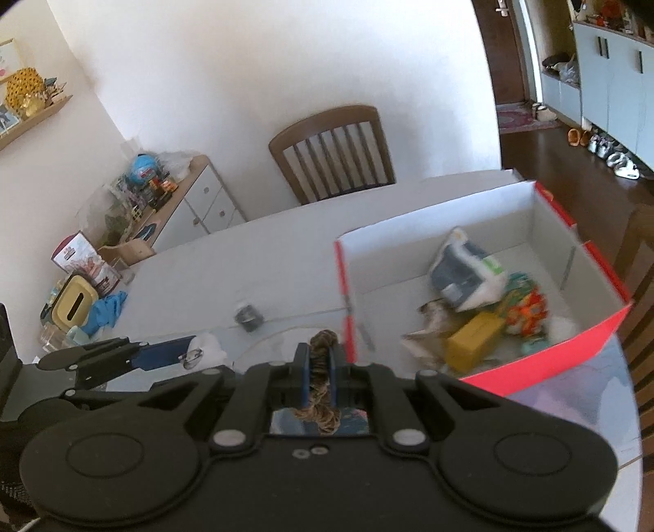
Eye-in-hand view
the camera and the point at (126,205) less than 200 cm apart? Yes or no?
yes
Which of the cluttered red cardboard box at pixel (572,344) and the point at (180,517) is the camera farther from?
The cluttered red cardboard box at pixel (572,344), I'd say.
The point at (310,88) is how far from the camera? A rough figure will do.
Roughly 103 cm.
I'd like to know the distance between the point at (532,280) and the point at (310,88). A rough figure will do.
Looks like 109 cm.
